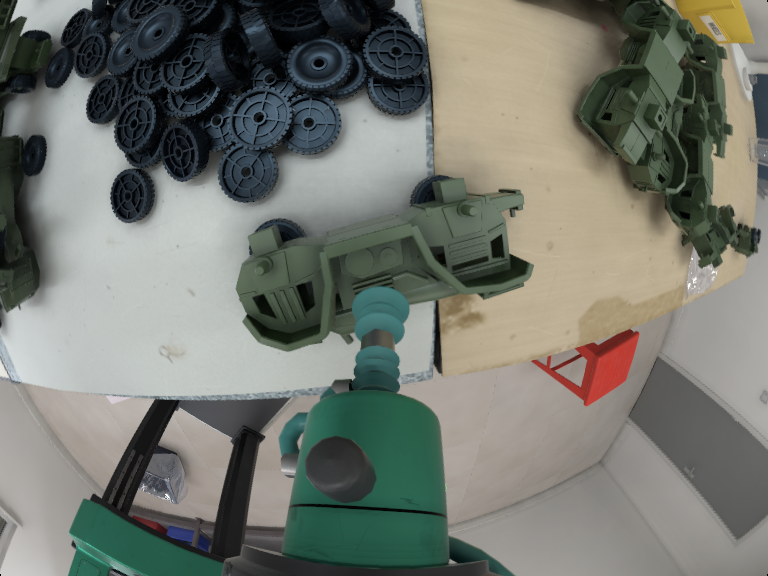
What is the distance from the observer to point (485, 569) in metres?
0.04

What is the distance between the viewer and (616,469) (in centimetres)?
207.7

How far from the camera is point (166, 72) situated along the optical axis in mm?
107

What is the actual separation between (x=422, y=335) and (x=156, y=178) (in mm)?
250

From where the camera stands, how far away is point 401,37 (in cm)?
13.6

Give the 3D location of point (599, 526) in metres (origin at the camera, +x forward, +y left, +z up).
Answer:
(1.618, -2.204, -2.440)

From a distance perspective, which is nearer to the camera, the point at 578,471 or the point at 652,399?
the point at 652,399

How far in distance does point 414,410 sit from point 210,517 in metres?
2.90

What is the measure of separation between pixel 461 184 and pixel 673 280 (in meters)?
0.44

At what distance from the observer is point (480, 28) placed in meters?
0.15

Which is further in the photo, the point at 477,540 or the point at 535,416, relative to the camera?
the point at 477,540

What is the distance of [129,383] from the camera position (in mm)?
212

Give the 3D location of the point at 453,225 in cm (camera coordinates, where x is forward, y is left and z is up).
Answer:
(15.9, -4.0, 3.6)

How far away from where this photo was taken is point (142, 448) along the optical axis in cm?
54.2

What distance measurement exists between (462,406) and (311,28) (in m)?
1.58

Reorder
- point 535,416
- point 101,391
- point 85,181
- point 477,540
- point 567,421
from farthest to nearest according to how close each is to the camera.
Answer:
point 477,540
point 567,421
point 535,416
point 101,391
point 85,181

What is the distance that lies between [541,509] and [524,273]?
3.36 metres

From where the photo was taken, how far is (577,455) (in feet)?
6.80

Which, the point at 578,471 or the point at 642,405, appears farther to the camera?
the point at 578,471

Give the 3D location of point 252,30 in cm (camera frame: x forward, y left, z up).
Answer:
(9.6, 6.8, 13.4)

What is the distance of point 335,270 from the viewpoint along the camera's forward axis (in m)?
0.16

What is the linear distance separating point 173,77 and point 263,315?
6.55 inches

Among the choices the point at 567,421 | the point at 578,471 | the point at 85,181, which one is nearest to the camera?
the point at 85,181
